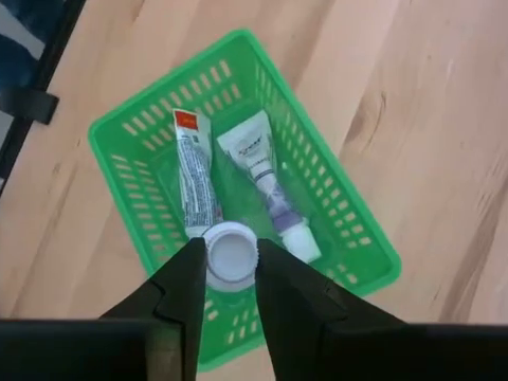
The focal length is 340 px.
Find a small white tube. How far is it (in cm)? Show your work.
Pixel: (245, 142)
Edges: (239, 123), (319, 255)
Apparent size = sqrt((319 - 239)**2 + (255 - 123)**2) = 154 px
Real size ~ 9.8 cm
Distance from the camera = focal length * real size / apparent size = 340 * 9.8 / 154 = 21.6 cm
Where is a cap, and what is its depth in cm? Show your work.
Pixel: (229, 236)
Edges: (229, 221), (234, 291)
Apparent size = sqrt((234 - 229)**2 + (291 - 221)**2) = 70 px
Real size ~ 2.1 cm
Distance from the camera = focal length * real size / apparent size = 340 * 2.1 / 70 = 10.2 cm
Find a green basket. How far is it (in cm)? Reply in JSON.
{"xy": [229, 84], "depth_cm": 21.6}
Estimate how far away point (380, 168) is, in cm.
21.2
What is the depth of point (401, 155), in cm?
21.0
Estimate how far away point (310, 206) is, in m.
0.21
